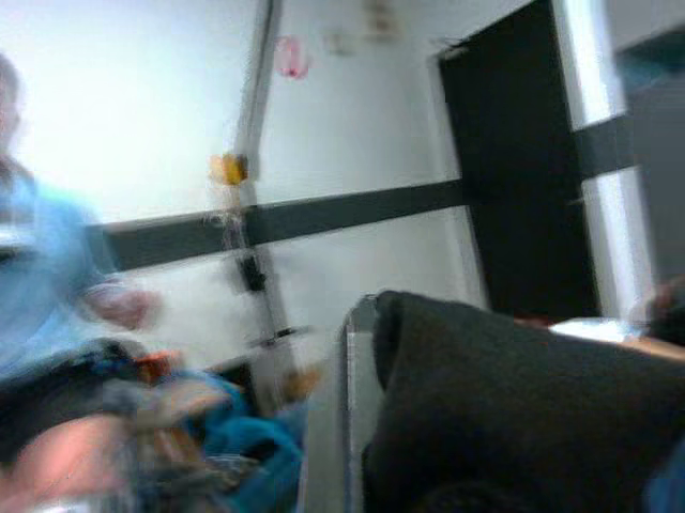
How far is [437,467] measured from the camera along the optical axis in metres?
0.08

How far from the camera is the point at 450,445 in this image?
79 millimetres

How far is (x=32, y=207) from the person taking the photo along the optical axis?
3.112 feet

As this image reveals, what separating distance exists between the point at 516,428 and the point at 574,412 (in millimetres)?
10

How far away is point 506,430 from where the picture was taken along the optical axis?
0.247 feet

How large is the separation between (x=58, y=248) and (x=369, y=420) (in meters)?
1.06

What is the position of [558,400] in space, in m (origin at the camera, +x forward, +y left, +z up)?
(0.076, -0.039, -0.027)

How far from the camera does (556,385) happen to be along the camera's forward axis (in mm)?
79

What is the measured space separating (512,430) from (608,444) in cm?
1.5

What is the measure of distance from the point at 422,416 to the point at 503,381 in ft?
0.06

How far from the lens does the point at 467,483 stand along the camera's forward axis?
7.8cm

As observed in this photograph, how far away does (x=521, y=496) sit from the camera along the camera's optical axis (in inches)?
2.92

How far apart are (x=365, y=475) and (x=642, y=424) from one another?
0.165 ft

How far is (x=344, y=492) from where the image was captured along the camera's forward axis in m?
0.09

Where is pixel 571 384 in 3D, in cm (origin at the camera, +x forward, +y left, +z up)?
(7.8, -4.2, -2.5)

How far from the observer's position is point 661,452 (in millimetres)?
69

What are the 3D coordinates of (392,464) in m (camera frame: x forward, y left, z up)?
(0.083, -0.010, -0.041)

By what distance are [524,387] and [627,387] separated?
0.055 feet
